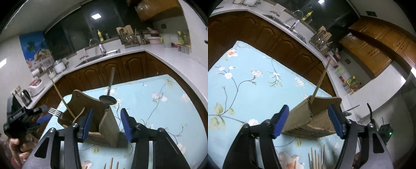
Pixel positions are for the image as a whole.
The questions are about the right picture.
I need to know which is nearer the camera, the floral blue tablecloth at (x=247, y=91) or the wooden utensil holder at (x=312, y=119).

the wooden utensil holder

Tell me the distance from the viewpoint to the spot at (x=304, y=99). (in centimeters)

39.7 centimeters

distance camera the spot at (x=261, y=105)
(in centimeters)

21.8 centimeters

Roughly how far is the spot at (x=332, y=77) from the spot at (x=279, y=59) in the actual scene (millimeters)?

798 millimeters

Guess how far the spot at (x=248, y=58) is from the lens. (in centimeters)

26.4 centimeters

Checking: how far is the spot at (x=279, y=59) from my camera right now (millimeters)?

1113 millimeters

